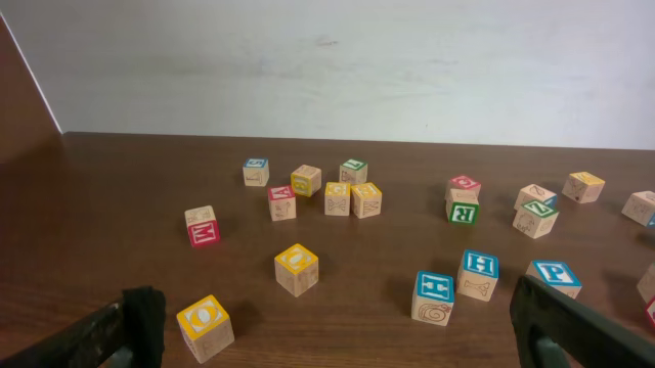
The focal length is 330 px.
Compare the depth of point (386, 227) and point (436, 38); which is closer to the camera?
point (386, 227)

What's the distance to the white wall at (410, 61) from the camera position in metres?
~0.548 m

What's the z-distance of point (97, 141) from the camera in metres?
~0.613 m

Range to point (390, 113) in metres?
~0.597 m

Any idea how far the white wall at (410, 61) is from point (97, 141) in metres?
~0.582 m

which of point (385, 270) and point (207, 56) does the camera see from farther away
point (207, 56)

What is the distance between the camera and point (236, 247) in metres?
~0.364 m

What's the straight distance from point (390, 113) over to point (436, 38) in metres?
~0.141 m

